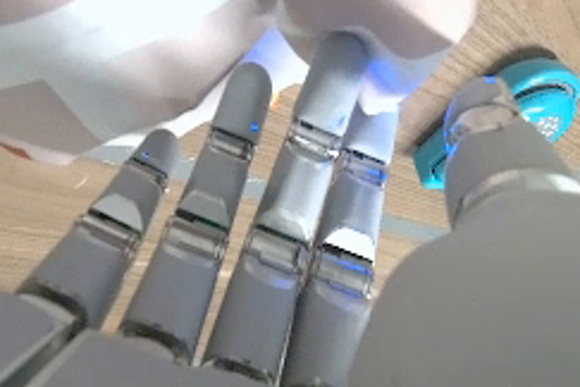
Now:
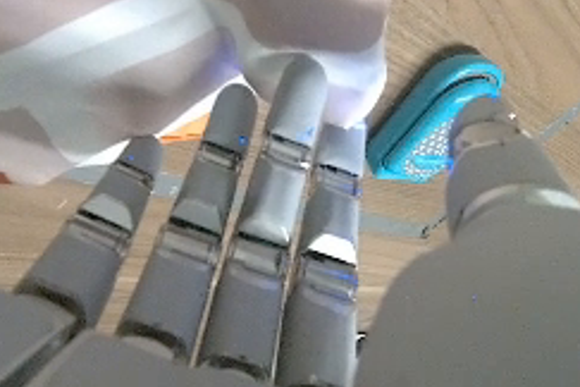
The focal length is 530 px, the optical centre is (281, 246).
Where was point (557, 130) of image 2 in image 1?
out of view
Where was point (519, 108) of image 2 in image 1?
out of view
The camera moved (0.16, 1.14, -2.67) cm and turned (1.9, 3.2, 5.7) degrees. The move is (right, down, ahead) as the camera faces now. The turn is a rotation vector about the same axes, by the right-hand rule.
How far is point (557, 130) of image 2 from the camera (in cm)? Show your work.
In image 1: out of view, so can't triangulate
Depth by eye: about 43.7 cm
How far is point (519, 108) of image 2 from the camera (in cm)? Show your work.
In image 1: out of view, so can't triangulate
Depth by eye: about 38.6 cm
